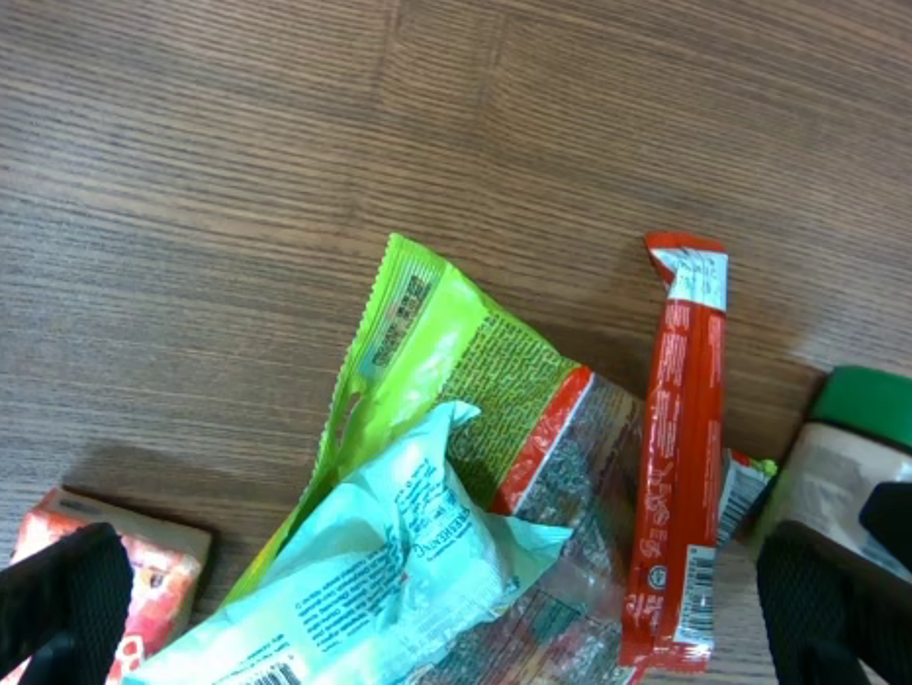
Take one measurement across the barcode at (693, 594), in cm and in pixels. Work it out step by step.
Real span ≈ 3.1 cm
Edge pixels: (692, 642), (696, 546)
Span in the image = √((696 − 692)² + (642 − 546)²) = 96 px
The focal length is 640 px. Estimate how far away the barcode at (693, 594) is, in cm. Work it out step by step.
Distance = focal length × real span / span in the image = 640 × 3.1 / 96 = 20.7 cm
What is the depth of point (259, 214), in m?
0.211
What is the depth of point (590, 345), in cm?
24.1
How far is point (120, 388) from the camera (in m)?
0.206
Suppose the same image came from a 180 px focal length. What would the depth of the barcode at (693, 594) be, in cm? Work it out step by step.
Distance = focal length × real span / span in the image = 180 × 3.1 / 96 = 5.8 cm
